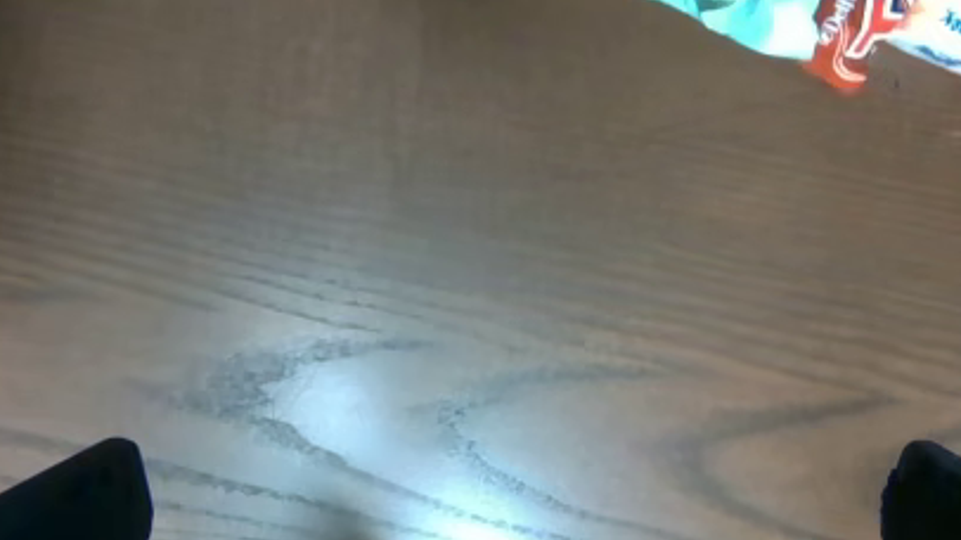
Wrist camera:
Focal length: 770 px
**Question:** Find the left/right offset of the close orange packet at (959, 29) relative to the tips of the gripper.
**Answer:** Right by 18.3 centimeters

